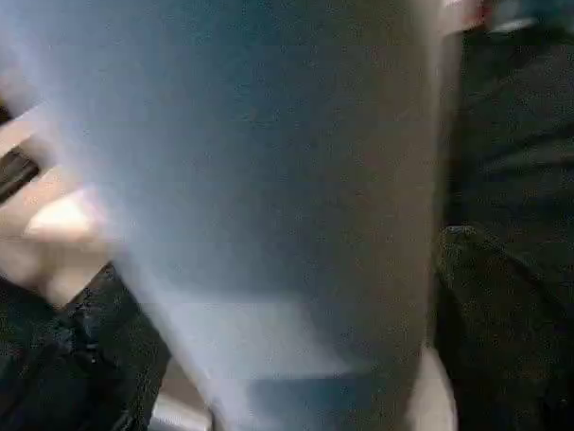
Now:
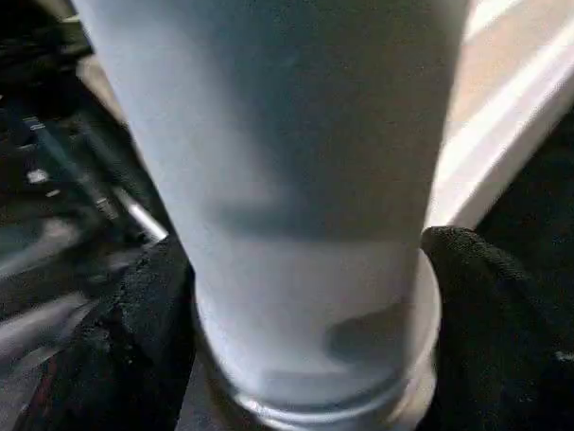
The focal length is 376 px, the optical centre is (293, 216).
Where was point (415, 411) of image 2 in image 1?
out of view
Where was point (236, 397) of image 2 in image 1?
out of view
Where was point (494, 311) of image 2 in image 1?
on the gripper
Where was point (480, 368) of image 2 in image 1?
on the gripper
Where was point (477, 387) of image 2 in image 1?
on the gripper
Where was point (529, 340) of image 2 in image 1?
on the gripper
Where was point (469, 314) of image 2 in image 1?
on the gripper
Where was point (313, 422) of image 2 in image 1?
out of view
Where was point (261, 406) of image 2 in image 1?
out of view
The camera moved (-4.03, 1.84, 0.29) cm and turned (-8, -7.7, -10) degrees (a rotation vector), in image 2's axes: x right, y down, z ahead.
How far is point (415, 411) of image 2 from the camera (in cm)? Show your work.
Same point in image 1: out of view, so can't triangulate
Depth by eye ≈ 8.1 cm
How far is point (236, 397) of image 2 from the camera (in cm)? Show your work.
Same point in image 1: out of view, so can't triangulate
Depth by eye ≈ 7.7 cm
